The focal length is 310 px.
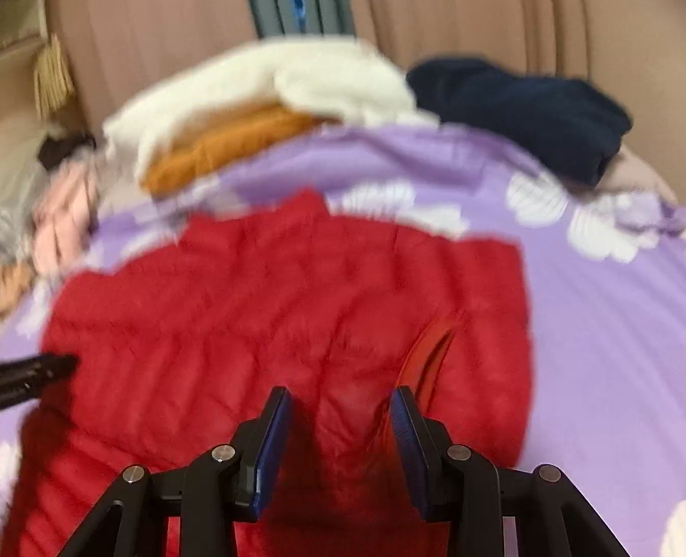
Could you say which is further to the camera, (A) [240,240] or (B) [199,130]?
(B) [199,130]

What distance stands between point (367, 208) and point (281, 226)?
0.105m

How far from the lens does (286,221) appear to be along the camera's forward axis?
33.0 cm

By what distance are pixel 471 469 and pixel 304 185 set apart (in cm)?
38.3

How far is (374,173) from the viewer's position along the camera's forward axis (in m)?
0.375

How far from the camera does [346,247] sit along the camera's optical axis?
0.266 metres

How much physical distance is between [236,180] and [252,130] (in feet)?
0.247

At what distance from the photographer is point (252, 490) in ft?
0.218

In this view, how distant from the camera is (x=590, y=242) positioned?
25.0 centimetres

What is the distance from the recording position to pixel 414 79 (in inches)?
15.78

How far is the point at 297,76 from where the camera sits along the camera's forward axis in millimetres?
394

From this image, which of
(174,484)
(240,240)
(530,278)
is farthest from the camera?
(240,240)

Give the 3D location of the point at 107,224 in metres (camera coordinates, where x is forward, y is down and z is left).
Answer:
(0.510, -0.130, 0.486)

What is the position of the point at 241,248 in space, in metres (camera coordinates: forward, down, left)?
(0.314, -0.033, 0.106)

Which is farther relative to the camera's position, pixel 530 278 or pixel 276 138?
pixel 276 138

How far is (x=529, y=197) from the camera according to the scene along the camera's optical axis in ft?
1.010

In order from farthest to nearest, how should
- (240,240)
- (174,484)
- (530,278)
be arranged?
1. (240,240)
2. (530,278)
3. (174,484)

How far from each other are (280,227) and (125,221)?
38.7 cm

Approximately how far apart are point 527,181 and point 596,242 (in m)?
0.111

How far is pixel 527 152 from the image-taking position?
1.015 ft

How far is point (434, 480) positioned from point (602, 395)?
16.8cm

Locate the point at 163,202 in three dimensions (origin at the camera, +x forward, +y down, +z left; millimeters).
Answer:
(444, -133, 292)

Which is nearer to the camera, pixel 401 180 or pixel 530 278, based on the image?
pixel 530 278
